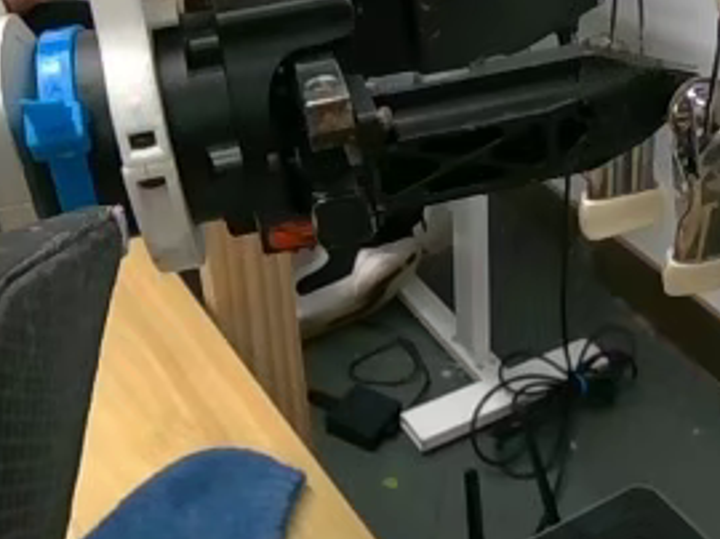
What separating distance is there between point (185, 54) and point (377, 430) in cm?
109.1

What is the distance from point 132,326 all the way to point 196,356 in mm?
47

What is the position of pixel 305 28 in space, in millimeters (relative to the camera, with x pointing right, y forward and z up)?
(-11, 214, 51)

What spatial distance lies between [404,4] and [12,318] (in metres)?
0.20

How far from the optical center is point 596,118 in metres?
0.22

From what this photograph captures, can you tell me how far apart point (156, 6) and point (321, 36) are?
0.120 ft

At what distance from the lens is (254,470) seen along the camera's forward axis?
1.427 ft

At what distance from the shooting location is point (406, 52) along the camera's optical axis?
267mm

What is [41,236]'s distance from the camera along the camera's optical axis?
9.2 cm

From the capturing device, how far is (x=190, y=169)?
0.22m

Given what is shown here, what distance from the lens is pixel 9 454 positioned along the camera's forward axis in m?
0.08

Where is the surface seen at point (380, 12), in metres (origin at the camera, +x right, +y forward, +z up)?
(0.005, 0.261, 0.066)

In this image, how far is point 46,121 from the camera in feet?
0.69

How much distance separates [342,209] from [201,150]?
3.2cm

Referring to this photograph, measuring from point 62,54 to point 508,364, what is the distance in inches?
47.08

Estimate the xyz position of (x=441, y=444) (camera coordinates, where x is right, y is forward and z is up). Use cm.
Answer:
(9.8, 127.6, -20.4)

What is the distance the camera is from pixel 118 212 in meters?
0.11

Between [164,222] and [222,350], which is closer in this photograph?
[164,222]

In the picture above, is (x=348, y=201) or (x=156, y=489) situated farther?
(x=156, y=489)

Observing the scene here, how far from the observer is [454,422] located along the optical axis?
1.28 meters
